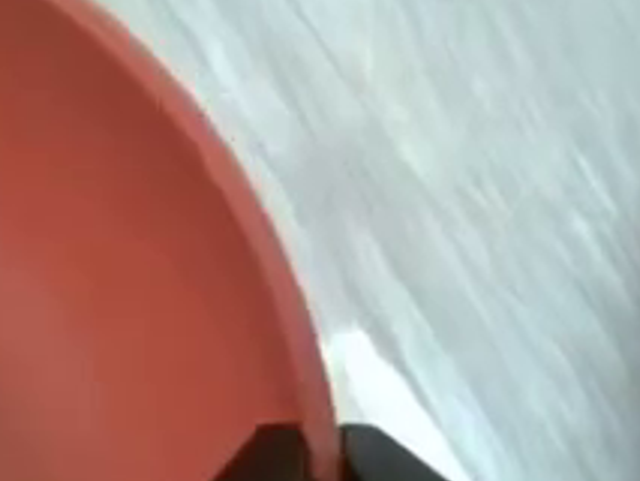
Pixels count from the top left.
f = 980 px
Report the depth value at pixel column 575, row 281. In millimetres, please. A rough figure will do. Number only. 174
From where the camera is, is pixel column 536, row 211 the more distant one compared to pixel column 55, row 332? Return a boolean. true
Is pixel column 638, row 443 nearer to the point the photo was taken from than pixel column 67, row 416? Return a boolean. false
What's the distance to pixel column 380, row 389 from the camera position? In millimetres, please. A rough figure will do. Number only. 168
What's the depth to pixel column 25, row 452? In millimetres, please. A rough figure will do. Number only. 137
